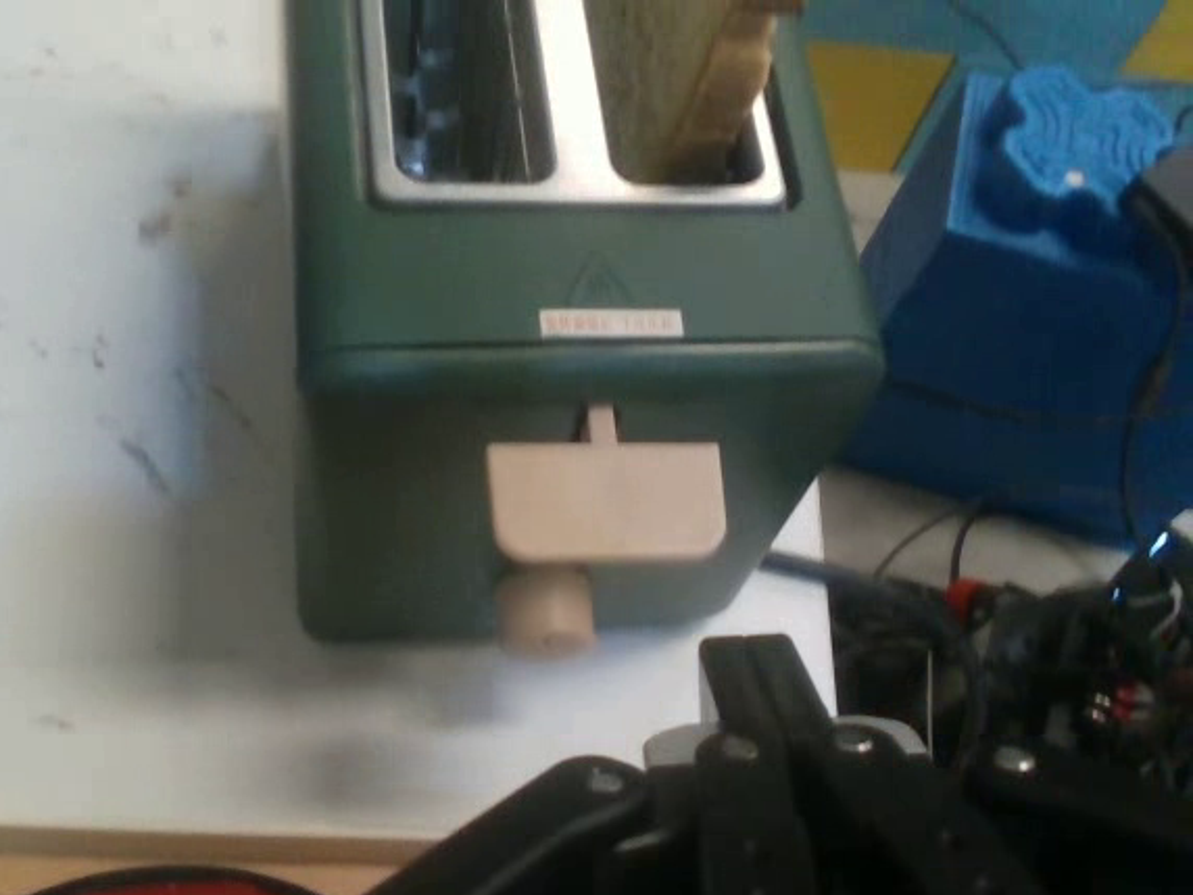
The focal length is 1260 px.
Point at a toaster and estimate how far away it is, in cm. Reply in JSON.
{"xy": [445, 313], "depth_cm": 25.7}
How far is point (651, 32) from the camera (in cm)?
31.6
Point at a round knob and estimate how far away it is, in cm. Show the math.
Position in the image: (545, 610)
Opposite edges: (496, 614), (590, 608)
Apparent span = √((590 - 496)² + (614 - 608)²) = 94 px
Physical span ≈ 2.5 cm
Depth = focal length × physical span / apparent span = 1260 × 2.5 / 94 = 33.5 cm
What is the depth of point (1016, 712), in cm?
68.0
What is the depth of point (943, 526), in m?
1.043
